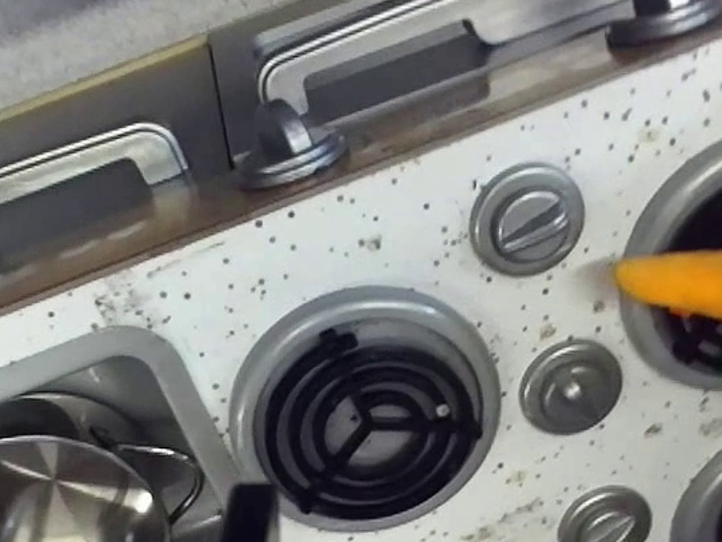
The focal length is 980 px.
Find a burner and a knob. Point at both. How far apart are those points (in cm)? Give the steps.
Burner: at (371, 427), depth ≈ 47.3 cm
Knob: at (526, 220), depth ≈ 45.2 cm
Offset in the image plane ≈ 12.0 cm
Depth offset = 47.3 − 45.2 = 2.1 cm
Distance = √(offset in the image plane² + depth offset²) = √(12.0² + 2.1²) = 12.2 cm
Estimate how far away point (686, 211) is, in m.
0.455
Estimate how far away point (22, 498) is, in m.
0.504
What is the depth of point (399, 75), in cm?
50.0
